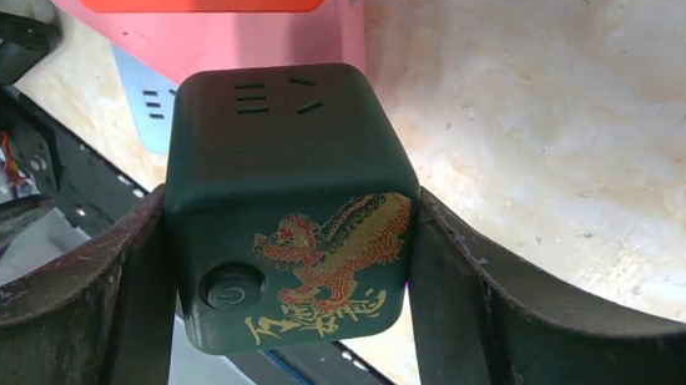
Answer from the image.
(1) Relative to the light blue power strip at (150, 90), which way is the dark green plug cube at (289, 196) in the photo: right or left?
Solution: right
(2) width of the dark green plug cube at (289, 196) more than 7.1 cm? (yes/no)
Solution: No.
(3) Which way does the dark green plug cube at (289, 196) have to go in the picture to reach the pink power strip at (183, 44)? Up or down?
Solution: up
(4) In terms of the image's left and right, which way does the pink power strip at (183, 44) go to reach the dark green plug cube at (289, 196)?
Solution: right
